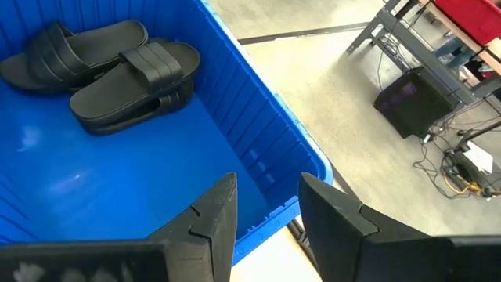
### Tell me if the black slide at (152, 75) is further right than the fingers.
nope

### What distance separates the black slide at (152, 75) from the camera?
47.6 cm

